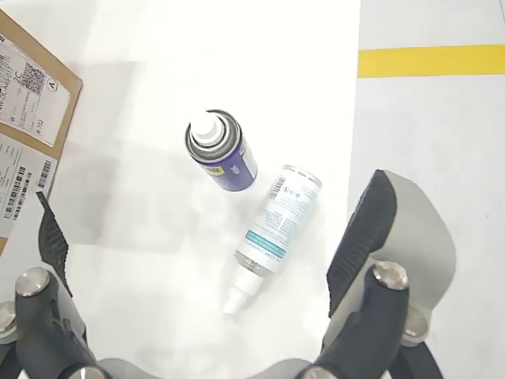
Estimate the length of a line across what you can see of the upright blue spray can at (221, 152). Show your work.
Physical size ~ 3.9 cm
Edges: (203, 168), (243, 135)
Size in pixels = sqrt((243 - 203)**2 + (168 - 135)**2) = 52 px
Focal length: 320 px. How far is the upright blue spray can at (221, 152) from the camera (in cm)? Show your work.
Distance from the camera = focal length * physical size / size in pixels = 320 * 3.9 / 52 = 24.0 cm
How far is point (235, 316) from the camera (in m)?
0.289
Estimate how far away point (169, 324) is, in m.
0.302
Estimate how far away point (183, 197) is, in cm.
33.5
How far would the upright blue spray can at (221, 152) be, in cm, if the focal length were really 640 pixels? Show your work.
Distance from the camera = focal length * physical size / size in pixels = 640 * 3.9 / 52 = 48.0 cm
